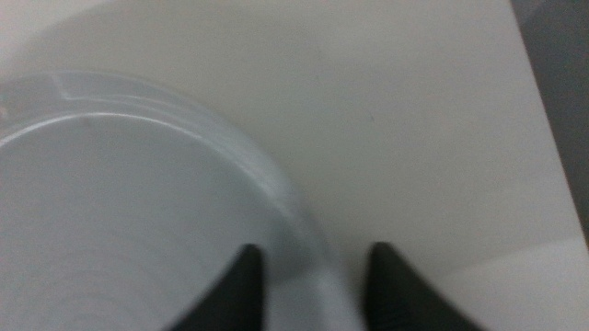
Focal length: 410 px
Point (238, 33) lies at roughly 14.3 cm from the camera.
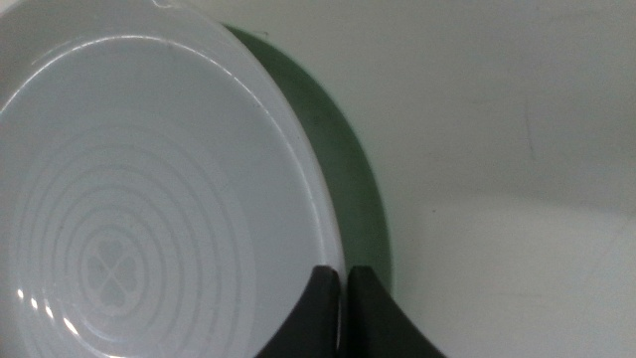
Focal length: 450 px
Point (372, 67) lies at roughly 16.5 cm from the camera.
